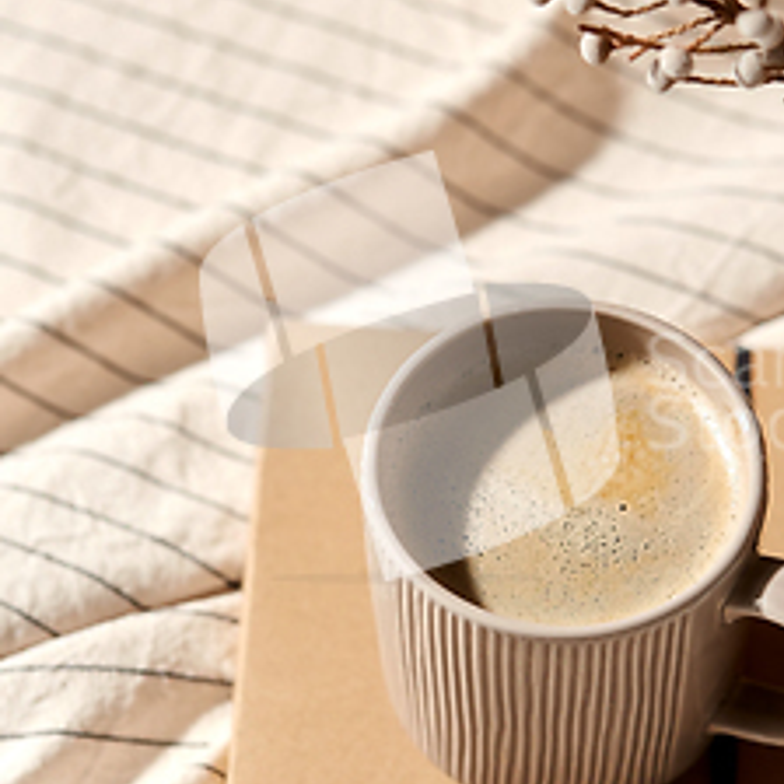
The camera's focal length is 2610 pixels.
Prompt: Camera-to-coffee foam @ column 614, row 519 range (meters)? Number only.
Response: 0.568

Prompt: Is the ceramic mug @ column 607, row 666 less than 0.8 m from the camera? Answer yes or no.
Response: yes

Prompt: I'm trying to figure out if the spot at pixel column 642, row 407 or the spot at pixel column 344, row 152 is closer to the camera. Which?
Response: spot at pixel column 642, row 407

